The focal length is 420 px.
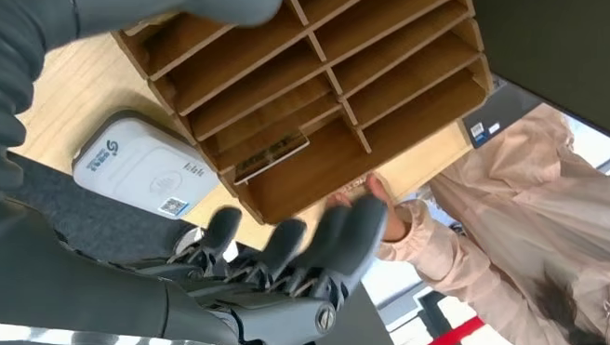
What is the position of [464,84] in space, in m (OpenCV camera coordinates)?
(0.144, -0.080, 0.382)

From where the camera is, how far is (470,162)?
1.032 meters

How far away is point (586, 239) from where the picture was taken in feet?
2.999

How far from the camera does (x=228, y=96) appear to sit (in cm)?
33.5

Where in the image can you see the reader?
(135,165)

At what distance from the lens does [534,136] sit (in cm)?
100.8

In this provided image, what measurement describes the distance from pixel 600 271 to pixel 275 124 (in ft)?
2.834

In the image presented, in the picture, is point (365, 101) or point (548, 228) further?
point (548, 228)

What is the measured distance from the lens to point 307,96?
354mm

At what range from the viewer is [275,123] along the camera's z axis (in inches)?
13.91

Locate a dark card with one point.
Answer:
[269, 155]

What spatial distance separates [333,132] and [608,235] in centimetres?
80.9

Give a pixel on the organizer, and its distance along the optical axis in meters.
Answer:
[363, 72], 0.344 meters

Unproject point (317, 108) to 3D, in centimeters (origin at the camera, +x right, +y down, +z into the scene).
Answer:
(1.0, -5.3, 34.9)

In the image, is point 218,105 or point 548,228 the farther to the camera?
point 548,228

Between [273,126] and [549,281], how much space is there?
859mm

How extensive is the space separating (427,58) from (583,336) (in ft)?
2.759

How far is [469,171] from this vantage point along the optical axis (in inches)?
40.66

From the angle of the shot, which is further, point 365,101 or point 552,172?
point 552,172

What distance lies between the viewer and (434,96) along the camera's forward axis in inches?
15.12
